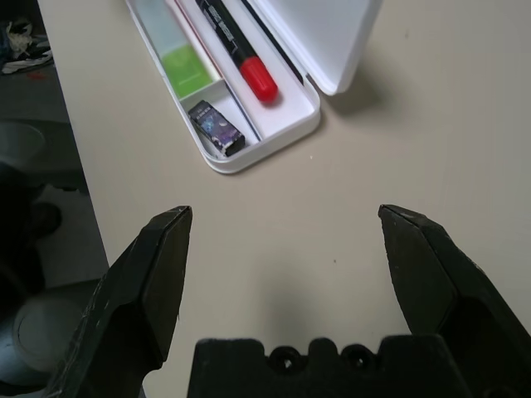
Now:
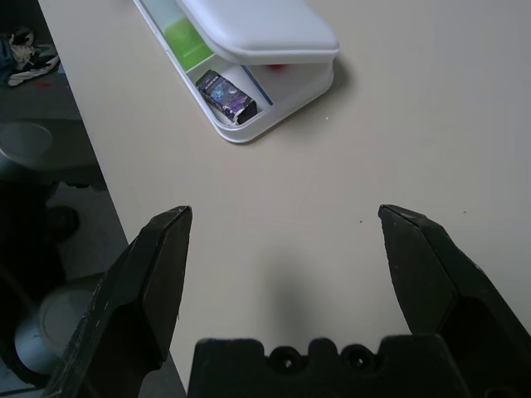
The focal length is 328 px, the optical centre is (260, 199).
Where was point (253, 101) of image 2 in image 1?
[242, 135]
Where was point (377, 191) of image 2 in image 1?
[353, 234]
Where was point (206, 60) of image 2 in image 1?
[200, 90]
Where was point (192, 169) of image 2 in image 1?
[178, 196]
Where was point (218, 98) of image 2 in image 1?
[208, 129]
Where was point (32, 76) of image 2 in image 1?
[27, 66]
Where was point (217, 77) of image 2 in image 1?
[209, 108]
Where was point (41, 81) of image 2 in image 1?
[34, 73]
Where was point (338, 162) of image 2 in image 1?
[319, 201]
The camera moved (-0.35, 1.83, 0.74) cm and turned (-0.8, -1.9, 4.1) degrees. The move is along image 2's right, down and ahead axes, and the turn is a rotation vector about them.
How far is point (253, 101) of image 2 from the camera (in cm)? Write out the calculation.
Match in image 1: (242, 135)
Lens distortion: small
With the camera's turn undone = (242, 135) rotated by (0.8, 1.9, -4.1) degrees = (248, 131)
Parallax in y = 131 − 101 = 30 px
Pixels from centre = 131 − 199 = -68 px
Depth = (focal length × move down − pixels from centre × move ahead) / parallax = (328 × 1.83 − (-68) × 0.74) / 30 = (600.24 − (-50.32)) / 30 = 650.56 / 30 = 21.7 cm
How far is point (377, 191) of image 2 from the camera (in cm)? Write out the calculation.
Match in image 1: (353, 234)
Lens distortion: small
With the camera's turn undone = (353, 234) rotated by (0.8, 1.9, -4.1) degrees = (367, 223)
Parallax in y = 223 − 191 = 32 px
Pixels from centre = 223 − 199 = 24 px
Depth = (focal length × move down − pixels from centre × move ahead) / parallax = (328 × 1.83 − 24 × 0.74) / 32 = (600.24 − 17.76) / 32 = 582.48 / 32 = 18.2 cm
